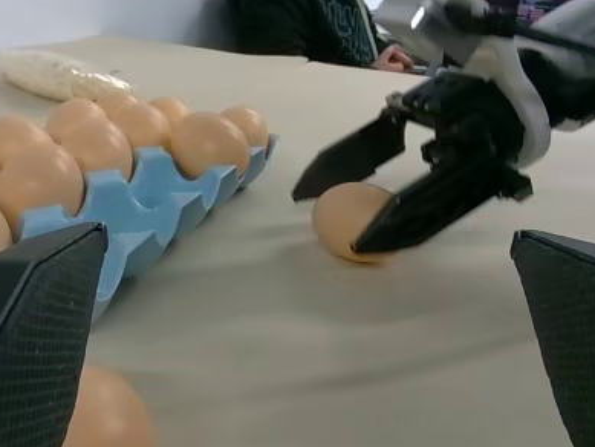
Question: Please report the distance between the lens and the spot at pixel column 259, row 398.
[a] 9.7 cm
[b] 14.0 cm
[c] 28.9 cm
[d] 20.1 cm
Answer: d

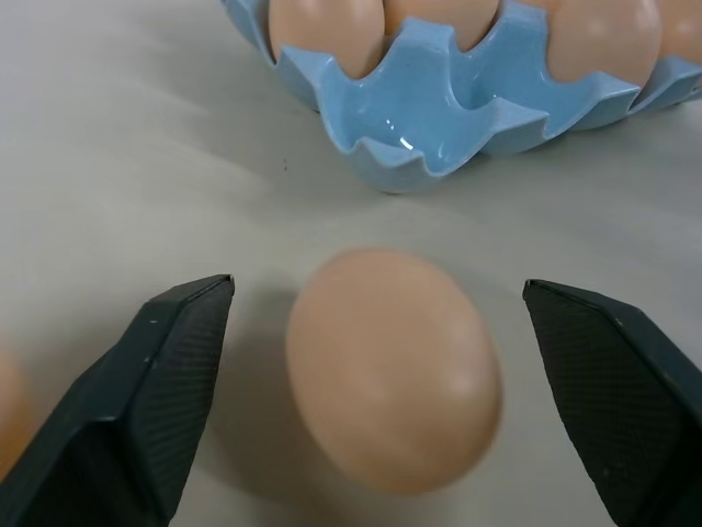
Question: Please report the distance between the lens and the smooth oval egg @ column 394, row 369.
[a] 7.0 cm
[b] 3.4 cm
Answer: a

